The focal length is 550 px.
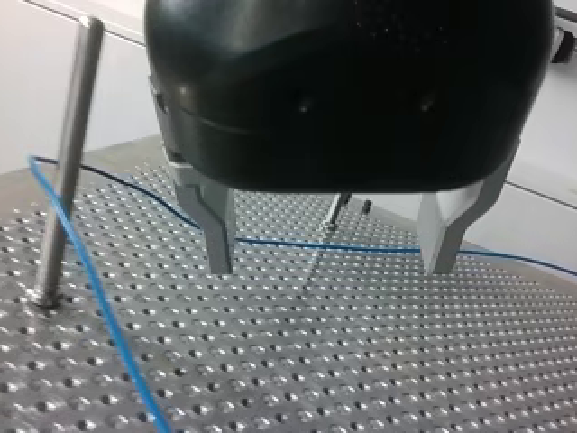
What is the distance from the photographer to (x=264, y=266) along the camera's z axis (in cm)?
45.2

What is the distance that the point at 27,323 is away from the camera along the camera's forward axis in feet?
0.960

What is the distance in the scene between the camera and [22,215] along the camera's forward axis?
396 millimetres

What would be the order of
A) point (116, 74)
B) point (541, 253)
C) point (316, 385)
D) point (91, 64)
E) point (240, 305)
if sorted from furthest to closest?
point (116, 74) → point (541, 253) → point (240, 305) → point (316, 385) → point (91, 64)

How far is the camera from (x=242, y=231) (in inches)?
19.88

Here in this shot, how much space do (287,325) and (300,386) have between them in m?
0.063

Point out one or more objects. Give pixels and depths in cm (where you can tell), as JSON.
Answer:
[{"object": "blue cable", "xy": [94, 289]}, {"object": "perforated table", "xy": [352, 359], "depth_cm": 36.5}, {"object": "upright metal post", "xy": [71, 154], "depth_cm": 28.2}]

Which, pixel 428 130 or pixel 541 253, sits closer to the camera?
pixel 428 130

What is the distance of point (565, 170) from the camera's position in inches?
51.70

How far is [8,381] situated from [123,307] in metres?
0.090

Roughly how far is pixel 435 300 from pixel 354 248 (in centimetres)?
9.7

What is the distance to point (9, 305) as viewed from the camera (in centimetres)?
30.1

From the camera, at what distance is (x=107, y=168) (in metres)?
0.535

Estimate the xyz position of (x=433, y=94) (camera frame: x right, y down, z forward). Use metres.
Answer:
(0.021, -0.017, 0.079)

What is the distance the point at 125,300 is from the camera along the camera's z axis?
0.342 m

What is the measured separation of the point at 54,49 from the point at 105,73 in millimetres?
133

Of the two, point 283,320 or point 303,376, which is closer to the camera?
point 303,376

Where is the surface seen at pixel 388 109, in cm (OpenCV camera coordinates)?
(1.5, -1.6, 8.0)
